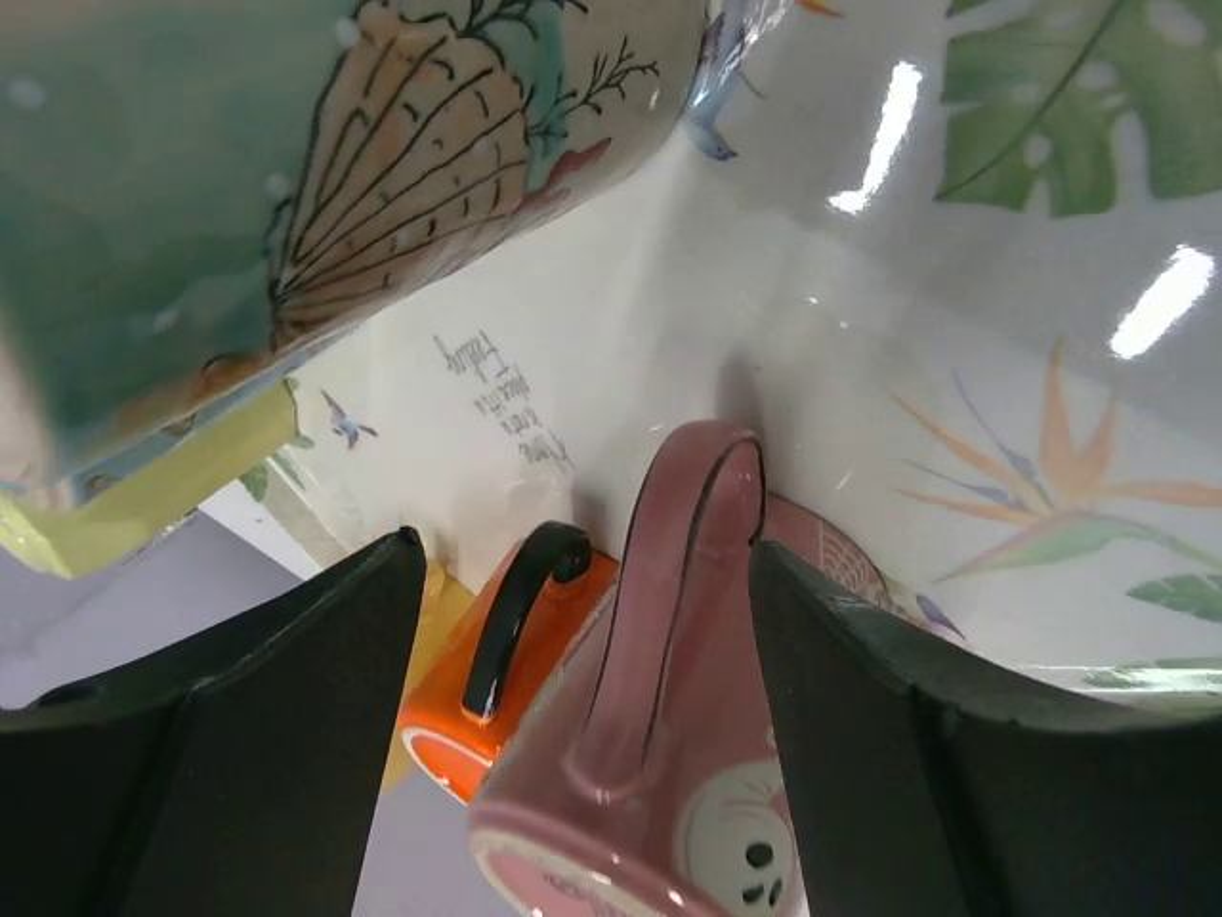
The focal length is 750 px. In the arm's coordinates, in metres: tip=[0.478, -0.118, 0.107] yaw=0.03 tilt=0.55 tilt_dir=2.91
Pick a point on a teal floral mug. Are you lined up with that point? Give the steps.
Teal floral mug: at (235, 176)
Spot straight below the gripper: (746, 354)
Offset right in the image ≈ -0.023 m
Offset up in the image ≈ 0.082 m
Image right, in the arm's axes = (cos(yaw), sin(yaw)) = (cos(0.03), sin(0.03)) = (1.000, 0.030)
Image up, in the arm's axes = (-sin(yaw), cos(yaw)) = (-0.030, 1.000)
Move = offset right × image right + offset up × image up = -0.023 × (1.000, 0.030) + 0.082 × (-0.030, 1.000) = (-0.025, 0.081) m
New position = tip + move = (0.478, -0.118) + (-0.025, 0.081) = (0.453, -0.037) m
Length of the move = √((-0.025)² + 0.081²) = 0.085 m
Lined up (within 0.02 m)? 0.085 ≥ 0.02, so no
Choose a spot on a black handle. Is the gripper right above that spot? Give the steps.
Black handle: at (558, 553)
Spot straight below the gripper: (746, 354)
Offset right in the image ≈ -0.046 m
Offset up in the image ≈ -0.080 m
Image right, in the arm's axes = (cos(yaw), sin(yaw)) = (cos(0.03), sin(0.03)) = (1.000, 0.030)
Image up, in the arm's axes = (-sin(yaw), cos(yaw)) = (-0.030, 1.000)
Move = offset right × image right + offset up × image up = -0.046 × (1.000, 0.030) + (-0.080) × (-0.030, 1.000) = (-0.044, -0.081) m
New position = tip + move = (0.478, -0.118) + (-0.044, -0.081) = (0.434, -0.199) m
Length of the move = √((-0.044)² + (-0.081)²) = 0.092 m
Lined up (within 0.02 m)? 0.092 ≥ 0.02, so no
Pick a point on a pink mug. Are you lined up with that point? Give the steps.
Pink mug: at (631, 801)
Spot straight below the gripper: (746, 354)
Offset right in the image ≈ 0.024 m (measured in the arm's xy plane; from this camera angle, the point appears left of the landing spot)
Offset up in the image ≈ -0.048 m
Image right, in the arm's axes = (cos(yaw), sin(yaw)) = (cos(0.03), sin(0.03)) = (1.000, 0.030)
Image up, in the arm's axes = (-sin(yaw), cos(yaw)) = (-0.030, 1.000)
Move = offset right × image right + offset up × image up = 0.024 × (1.000, 0.030) + (-0.048) × (-0.030, 1.000) = (0.025, -0.047) m
New position = tip + move = (0.478, -0.118) + (0.025, -0.047) = (0.503, -0.165) m
Length of the move = √(0.025² + (-0.047)²) = 0.053 m
Lined up (within 0.02 m)? 0.053 ≥ 0.02, so no
